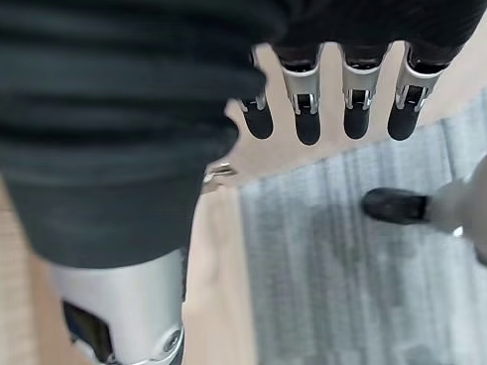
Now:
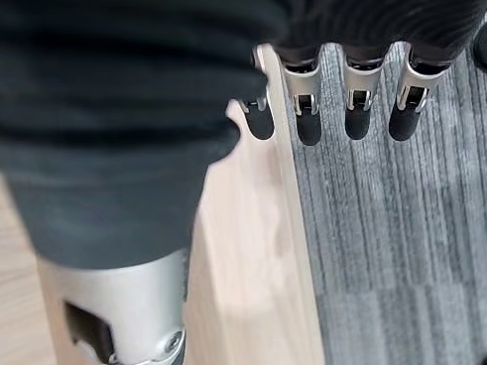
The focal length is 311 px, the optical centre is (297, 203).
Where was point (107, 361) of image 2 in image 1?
on the gripper
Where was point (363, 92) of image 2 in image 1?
on the gripper
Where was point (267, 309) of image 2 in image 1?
out of view
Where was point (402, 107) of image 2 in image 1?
on the gripper
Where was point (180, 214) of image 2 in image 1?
on the gripper
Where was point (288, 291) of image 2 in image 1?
out of view
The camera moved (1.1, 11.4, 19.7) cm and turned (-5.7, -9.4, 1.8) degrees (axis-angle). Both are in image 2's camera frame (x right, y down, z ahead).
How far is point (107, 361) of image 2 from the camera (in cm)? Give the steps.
In image 1: it moves with the camera, so can't triangulate
Depth ≈ 6.6 cm
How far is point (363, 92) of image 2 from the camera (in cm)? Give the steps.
In image 1: it moves with the camera, so can't triangulate
Depth ≈ 15.6 cm
